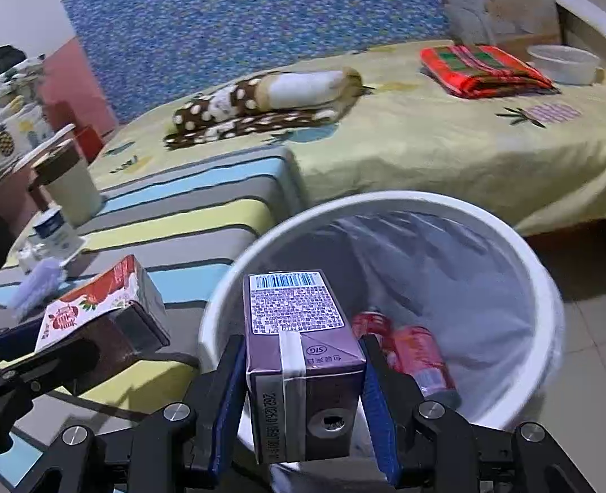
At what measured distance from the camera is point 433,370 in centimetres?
25.5

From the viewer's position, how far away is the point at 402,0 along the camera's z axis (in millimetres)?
1116

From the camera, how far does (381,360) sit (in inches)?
4.00

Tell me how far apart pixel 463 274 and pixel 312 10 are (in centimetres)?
134.7

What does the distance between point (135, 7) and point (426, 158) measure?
1499 mm

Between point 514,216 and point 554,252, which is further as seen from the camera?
point 554,252

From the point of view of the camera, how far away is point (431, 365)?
0.264m

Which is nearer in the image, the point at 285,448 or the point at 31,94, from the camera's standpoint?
the point at 285,448

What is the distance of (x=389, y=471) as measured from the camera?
67mm

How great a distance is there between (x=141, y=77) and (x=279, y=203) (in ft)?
4.790

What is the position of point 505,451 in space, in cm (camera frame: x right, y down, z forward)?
(5.0, 5.0, 6.4)

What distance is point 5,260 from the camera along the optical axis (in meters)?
1.000

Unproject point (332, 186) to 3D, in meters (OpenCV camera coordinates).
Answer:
(0.049, -0.102, 0.584)

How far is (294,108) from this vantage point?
2.491 ft

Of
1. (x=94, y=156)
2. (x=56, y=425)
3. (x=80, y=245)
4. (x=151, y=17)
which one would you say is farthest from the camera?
(x=94, y=156)

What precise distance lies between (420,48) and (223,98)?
824 mm

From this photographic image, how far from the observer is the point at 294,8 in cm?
118.8
